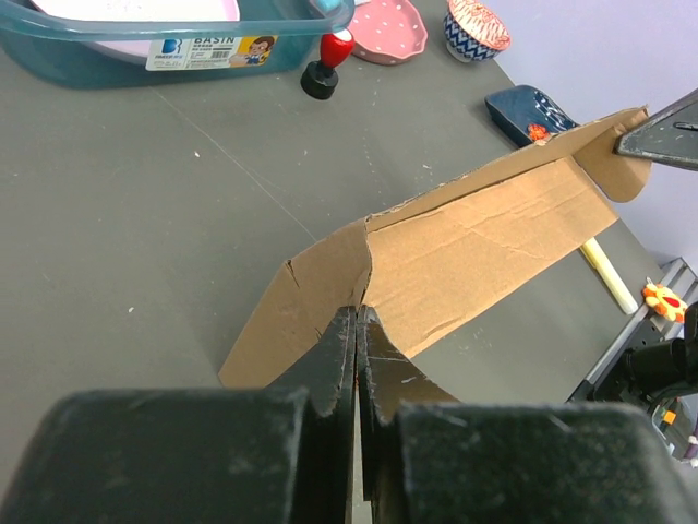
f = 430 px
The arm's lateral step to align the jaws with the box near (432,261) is 3.7 cm right.
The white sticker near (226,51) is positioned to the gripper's left.
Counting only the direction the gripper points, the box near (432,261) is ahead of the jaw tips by 5.4 cm.
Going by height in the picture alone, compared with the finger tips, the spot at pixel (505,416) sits lower.
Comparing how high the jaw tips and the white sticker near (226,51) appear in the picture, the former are lower.
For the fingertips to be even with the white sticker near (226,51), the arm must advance 32.8 cm.
